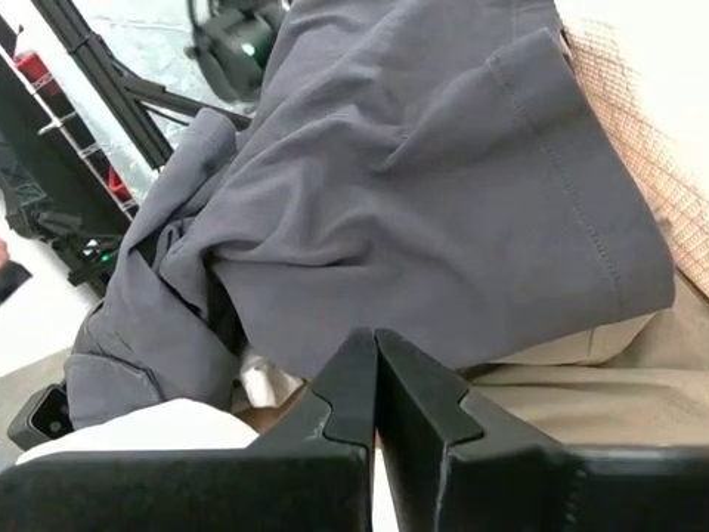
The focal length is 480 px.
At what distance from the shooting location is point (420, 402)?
0.071 metres

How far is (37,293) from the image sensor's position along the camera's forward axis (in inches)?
112.42

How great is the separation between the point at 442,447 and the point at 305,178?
18.2 cm

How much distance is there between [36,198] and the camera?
0.749 m

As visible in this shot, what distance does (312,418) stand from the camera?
65 mm

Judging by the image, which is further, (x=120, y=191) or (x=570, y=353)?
(x=120, y=191)

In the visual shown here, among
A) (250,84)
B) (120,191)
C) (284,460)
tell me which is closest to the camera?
(284,460)

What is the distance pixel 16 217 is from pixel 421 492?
2.883ft

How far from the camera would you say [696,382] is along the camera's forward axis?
21.8 centimetres

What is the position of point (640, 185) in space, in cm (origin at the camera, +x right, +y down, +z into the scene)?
(15.1, -4.3, 26.0)

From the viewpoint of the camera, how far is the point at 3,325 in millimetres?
2948

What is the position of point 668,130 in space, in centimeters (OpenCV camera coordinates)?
(13.4, -5.8, 21.0)

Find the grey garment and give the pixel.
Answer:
(414,192)

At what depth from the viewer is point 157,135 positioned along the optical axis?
70.9cm

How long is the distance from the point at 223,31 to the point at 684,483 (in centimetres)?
52.4

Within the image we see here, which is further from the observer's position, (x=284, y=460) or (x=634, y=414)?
(x=634, y=414)

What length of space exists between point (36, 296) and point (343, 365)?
3.411m

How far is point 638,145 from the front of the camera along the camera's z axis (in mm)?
241
